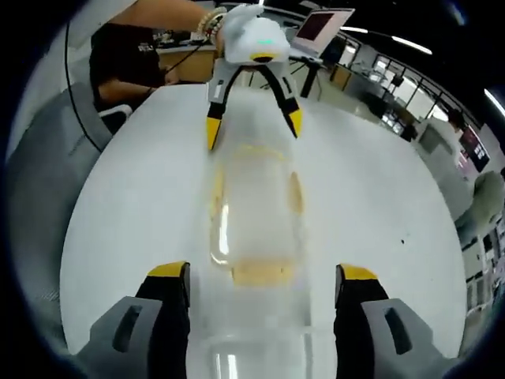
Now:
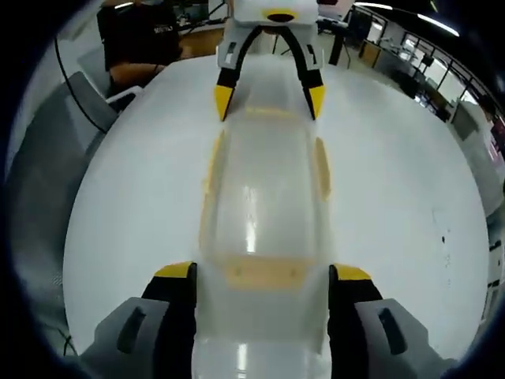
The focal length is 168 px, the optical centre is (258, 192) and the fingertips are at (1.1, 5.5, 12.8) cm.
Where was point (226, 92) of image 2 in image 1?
[214, 124]
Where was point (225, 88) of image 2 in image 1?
[214, 119]
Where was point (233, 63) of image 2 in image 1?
[220, 98]
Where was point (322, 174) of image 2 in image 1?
[297, 199]
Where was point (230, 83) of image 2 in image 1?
[217, 115]
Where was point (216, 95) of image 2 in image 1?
[207, 126]
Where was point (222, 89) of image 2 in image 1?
[212, 121]
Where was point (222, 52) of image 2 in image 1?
[211, 88]
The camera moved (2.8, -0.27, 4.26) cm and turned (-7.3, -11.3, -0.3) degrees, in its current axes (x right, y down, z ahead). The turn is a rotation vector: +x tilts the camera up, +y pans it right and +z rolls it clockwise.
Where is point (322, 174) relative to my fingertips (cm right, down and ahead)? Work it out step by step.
Same point in image 1: (297, 199)
Lens distortion: too large to triangulate
Estimated depth: about 16.6 cm
Right of the camera: about 6.6 cm
Down from the camera: about -1.8 cm
Offset = (right, down, depth) - fingertips = (6.6, -1.8, 16.6) - (1.1, 5.5, 12.8) = (5.5, -7.3, 3.8) cm
Between the fingers? no
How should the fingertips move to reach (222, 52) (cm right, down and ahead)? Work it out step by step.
Same point in image 1: (211, 88)
Lens distortion: too large to triangulate
Estimated depth: about 13.6 cm
Right of the camera: about -4.1 cm
Down from the camera: about -15.7 cm
Offset = (right, down, depth) - fingertips = (-4.1, -15.7, 13.6) - (1.1, 5.5, 12.8) = (-5.2, -21.2, 0.8) cm
Between the fingers? no
